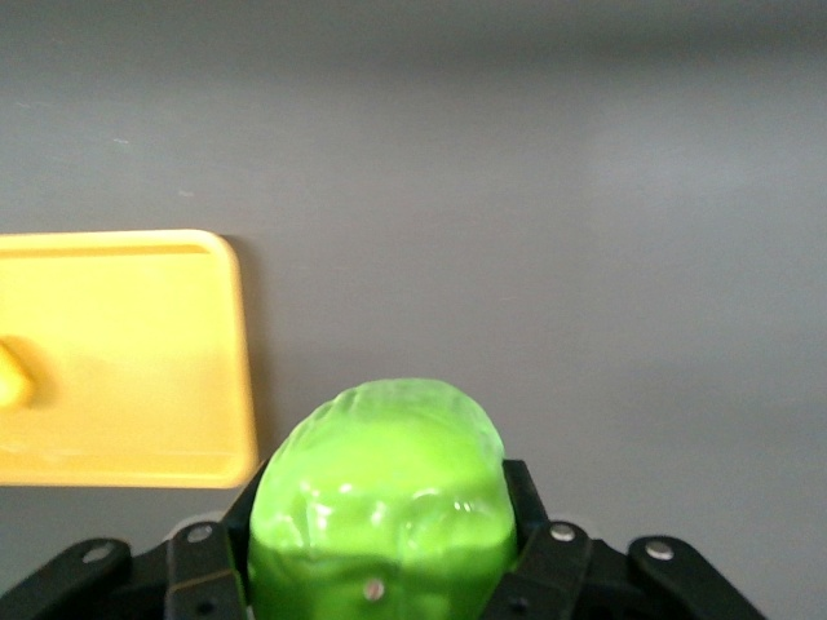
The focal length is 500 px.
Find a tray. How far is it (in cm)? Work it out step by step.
Location: (195, 389)
Opposite edges: (129, 233), (129, 486)
Size in the image = 486 - 233 = 253 px
Physical size ≈ 26.5 cm
Distance = focal length * physical size / size in the image = 500 * 26.5 / 253 = 52.4 cm
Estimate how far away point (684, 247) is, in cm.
45.7
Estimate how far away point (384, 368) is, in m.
0.500
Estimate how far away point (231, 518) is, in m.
0.121
